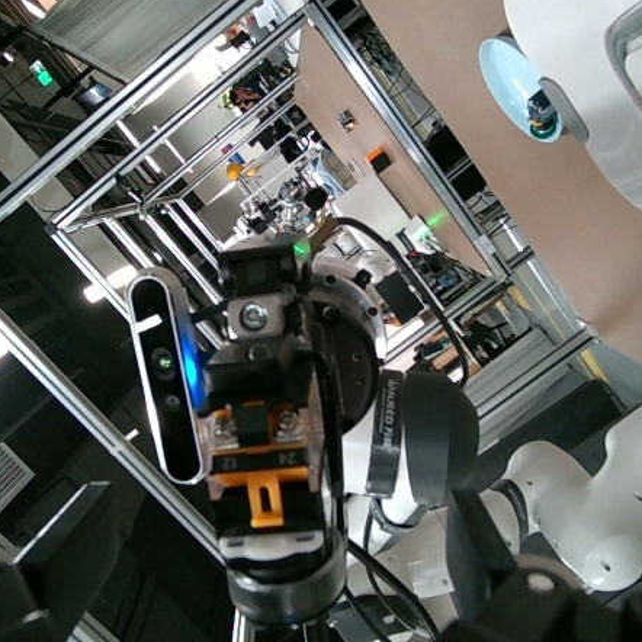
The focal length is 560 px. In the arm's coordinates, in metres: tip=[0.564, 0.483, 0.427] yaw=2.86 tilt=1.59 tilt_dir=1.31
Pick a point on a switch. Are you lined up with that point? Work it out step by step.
Switch: pixel (269, 453)
Going straight down, the gripper lands: right of the image
Offset right in the image ~ -0.009 m
Offset up in the image ~ -0.015 m
Image right, in the arm's axes = (cos(yaw), sin(yaw)) = (cos(2.86), sin(2.86)) = (-0.961, 0.278)
Image up, in the arm's axes = (-sin(yaw), cos(yaw)) = (-0.278, -0.961)
Move = offset right * image right + offset up * image up = -0.009 * (-0.961, 0.278) + (-0.015) * (-0.278, -0.961) = (0.013, 0.012) m
Goal = tip + move = (0.564, 0.483) + (0.013, 0.012) = (0.577, 0.495) m
Length of the move = sqrt(0.013**2 + 0.012**2) = 0.018 m
Lined up (within 0.02 m)? 0.018 < 0.02, so yes
